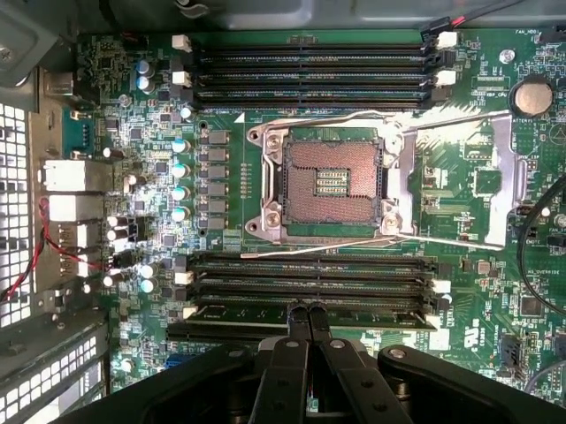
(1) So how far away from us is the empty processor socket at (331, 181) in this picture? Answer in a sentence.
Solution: Its depth is about 8.3in.
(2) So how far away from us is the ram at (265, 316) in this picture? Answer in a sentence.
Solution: Its depth is about 7.8in.
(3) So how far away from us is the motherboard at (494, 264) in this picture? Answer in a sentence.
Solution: Its depth is about 8.1in.
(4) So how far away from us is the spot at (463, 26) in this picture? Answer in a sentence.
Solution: Its depth is about 7.8in.
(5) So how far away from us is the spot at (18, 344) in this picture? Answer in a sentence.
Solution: Its depth is about 6.9in.
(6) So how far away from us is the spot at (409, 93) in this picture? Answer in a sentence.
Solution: Its depth is about 7.9in.
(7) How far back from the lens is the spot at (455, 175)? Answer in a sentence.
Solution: It's 8.1in away.
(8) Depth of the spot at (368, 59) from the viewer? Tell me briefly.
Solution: 7.9in or so.
